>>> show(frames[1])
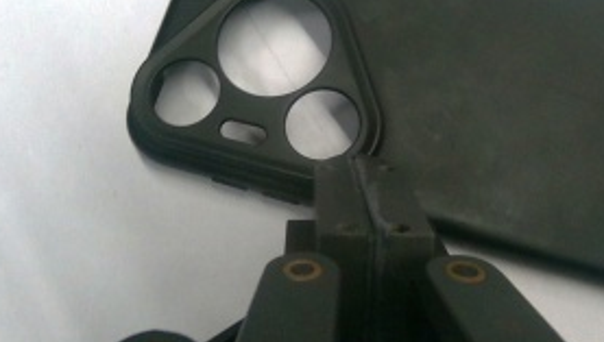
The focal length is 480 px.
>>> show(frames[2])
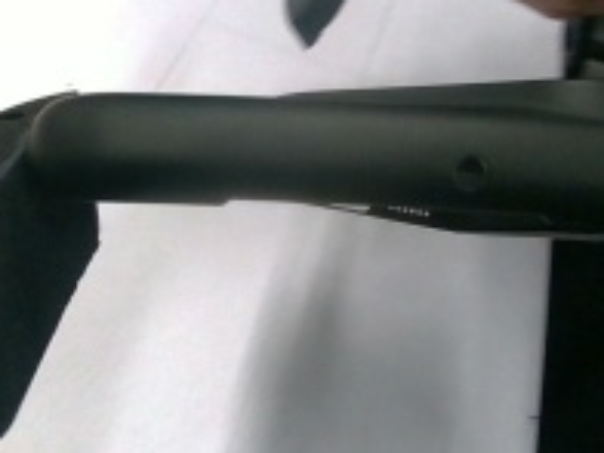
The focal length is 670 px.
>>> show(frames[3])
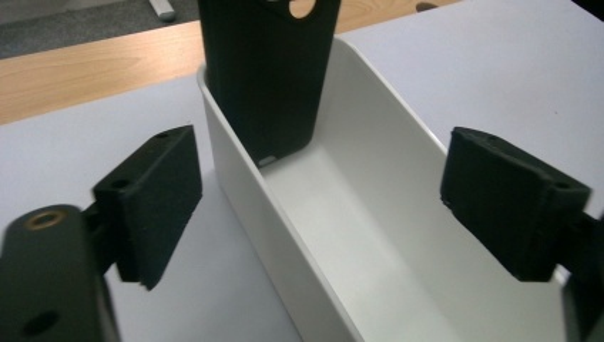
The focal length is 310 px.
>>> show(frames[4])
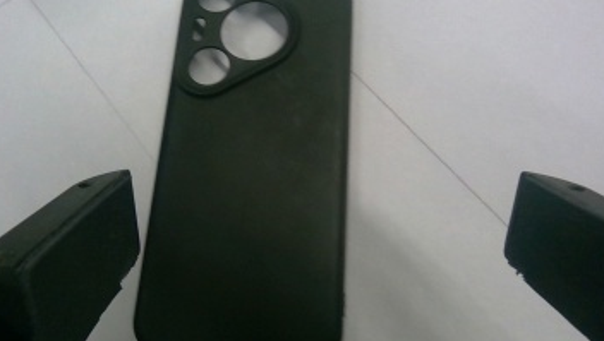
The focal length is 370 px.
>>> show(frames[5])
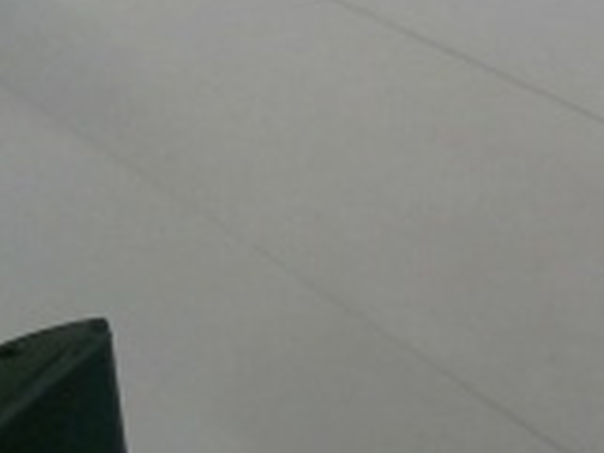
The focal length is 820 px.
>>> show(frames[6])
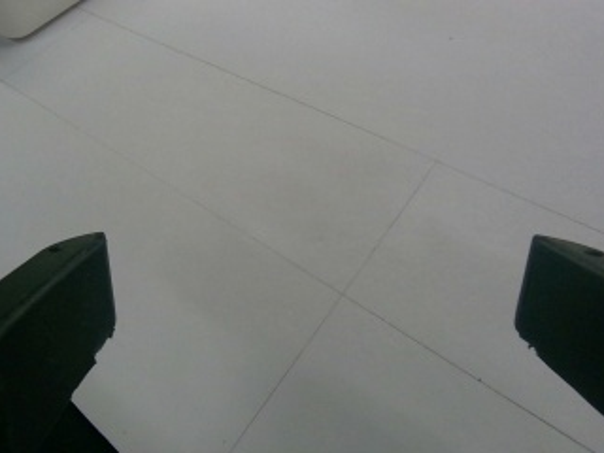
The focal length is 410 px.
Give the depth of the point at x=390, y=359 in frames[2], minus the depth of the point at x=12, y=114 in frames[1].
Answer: 12.7 cm
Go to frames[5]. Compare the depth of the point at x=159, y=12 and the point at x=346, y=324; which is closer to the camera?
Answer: the point at x=346, y=324
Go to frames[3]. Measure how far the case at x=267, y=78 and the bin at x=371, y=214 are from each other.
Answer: 12.1 cm
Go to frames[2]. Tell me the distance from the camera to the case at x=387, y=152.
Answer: 7.7 cm
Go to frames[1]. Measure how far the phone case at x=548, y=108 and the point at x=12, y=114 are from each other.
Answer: 14.7 cm
